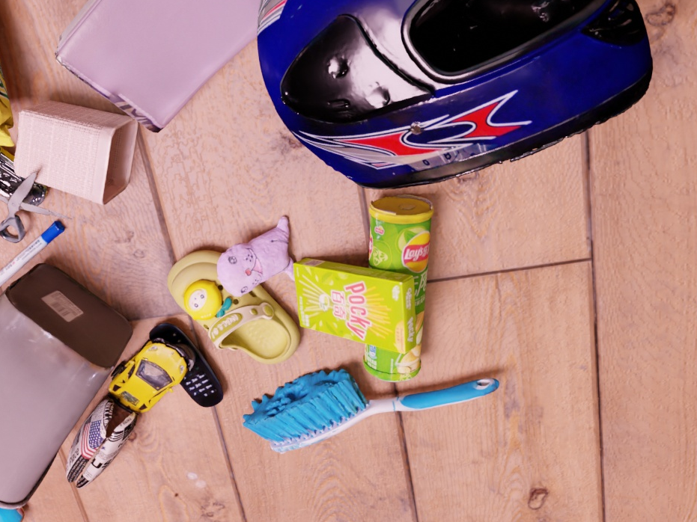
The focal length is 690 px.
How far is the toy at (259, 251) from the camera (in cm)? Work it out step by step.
Opposite edges: (216, 271), (288, 247)
Physical size ≈ 9.1 cm
Apparent size = √((288 − 216)² + (271 − 247)²) = 76 px
Distance = focal length × physical size ÷ apparent size = 690 × 9.1 ÷ 76 = 82.6 cm
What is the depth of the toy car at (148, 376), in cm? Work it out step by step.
Opposite edges: (118, 402), (178, 348)
Physical size ≈ 10.5 cm
Apparent size = √((178 − 118)² + (402 − 348)²) = 81 px
Distance = focal length × physical size ÷ apparent size = 690 × 10.5 ÷ 81 = 89.4 cm
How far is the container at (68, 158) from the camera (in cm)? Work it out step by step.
Opposite edges: (16, 140), (132, 163)
Physical size ≈ 13.4 cm
Apparent size = √((132 − 16)² + (163 − 140)²) = 118 px
Distance = focal length × physical size ÷ apparent size = 690 × 13.4 ÷ 118 = 78.4 cm
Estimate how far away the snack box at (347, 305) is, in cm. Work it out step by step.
Opposite edges: (296, 295), (416, 315)
Physical size ≈ 14.1 cm
Apparent size = √((416 − 296)² + (315 − 295)²) = 122 px
Distance = focal length × physical size ÷ apparent size = 690 × 14.1 ÷ 122 = 79.7 cm
